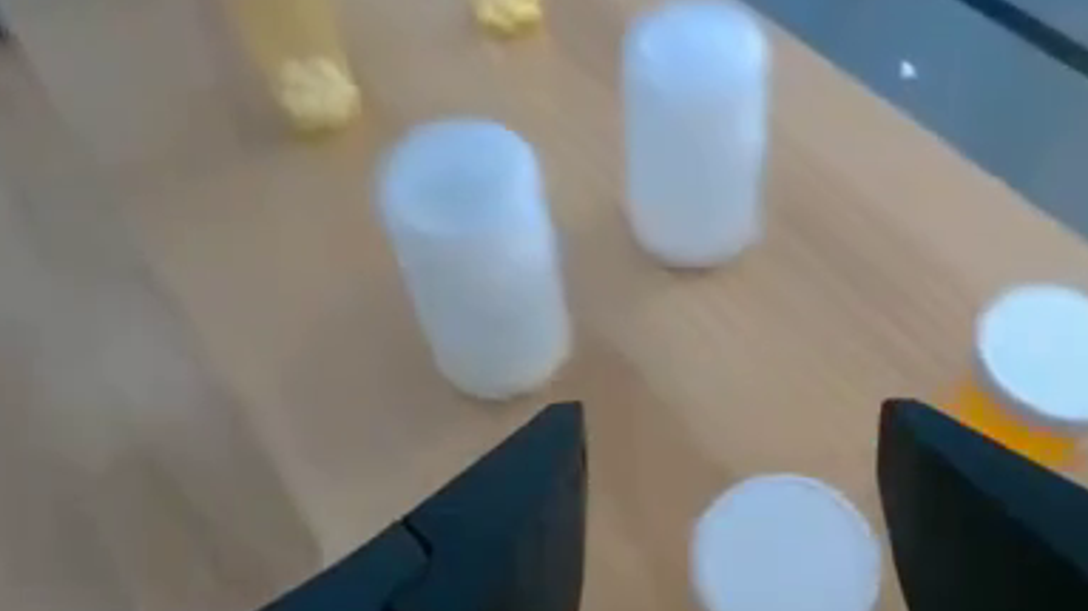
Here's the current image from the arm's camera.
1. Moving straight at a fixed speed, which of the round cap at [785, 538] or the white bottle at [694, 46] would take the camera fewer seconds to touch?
the round cap
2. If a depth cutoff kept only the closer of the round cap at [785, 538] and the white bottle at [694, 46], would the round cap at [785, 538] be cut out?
no
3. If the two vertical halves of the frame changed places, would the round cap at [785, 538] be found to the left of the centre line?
yes
